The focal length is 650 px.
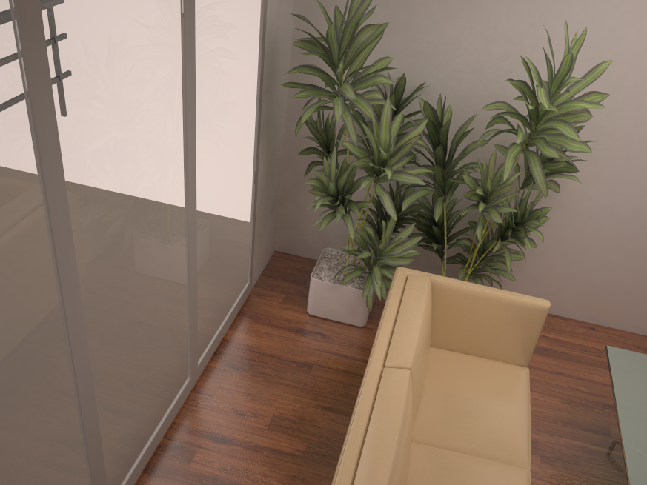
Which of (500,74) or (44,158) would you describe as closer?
(44,158)

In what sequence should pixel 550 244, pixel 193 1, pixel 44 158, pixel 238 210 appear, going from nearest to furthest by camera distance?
pixel 44 158
pixel 193 1
pixel 238 210
pixel 550 244

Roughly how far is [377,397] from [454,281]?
110 cm

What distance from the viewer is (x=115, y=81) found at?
2252 mm

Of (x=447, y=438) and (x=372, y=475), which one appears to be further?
(x=447, y=438)

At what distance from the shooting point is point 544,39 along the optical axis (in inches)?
156

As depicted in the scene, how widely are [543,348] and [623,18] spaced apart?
6.89 ft

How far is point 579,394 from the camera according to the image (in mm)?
4111

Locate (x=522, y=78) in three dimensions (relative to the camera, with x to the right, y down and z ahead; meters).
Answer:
(1.21, -0.99, 4.10)

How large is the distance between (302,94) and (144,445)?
2.01 m

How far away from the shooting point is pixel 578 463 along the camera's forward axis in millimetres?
3612

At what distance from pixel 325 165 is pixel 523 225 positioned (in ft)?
3.95

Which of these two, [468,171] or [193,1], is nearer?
[193,1]

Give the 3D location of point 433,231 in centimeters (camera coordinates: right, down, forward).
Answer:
(72, -7, 431)

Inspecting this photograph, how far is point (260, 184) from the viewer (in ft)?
14.2

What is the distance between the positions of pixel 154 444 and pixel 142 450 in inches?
5.3

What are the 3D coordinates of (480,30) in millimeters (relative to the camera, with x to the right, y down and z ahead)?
(937, -1255, 4026)

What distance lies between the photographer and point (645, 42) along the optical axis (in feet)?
12.6

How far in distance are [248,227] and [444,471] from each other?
79.7 inches

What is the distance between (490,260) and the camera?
445cm

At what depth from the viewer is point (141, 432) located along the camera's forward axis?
312 cm

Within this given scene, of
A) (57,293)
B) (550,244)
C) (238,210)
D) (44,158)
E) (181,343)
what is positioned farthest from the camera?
(550,244)

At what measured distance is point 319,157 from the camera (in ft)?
13.2
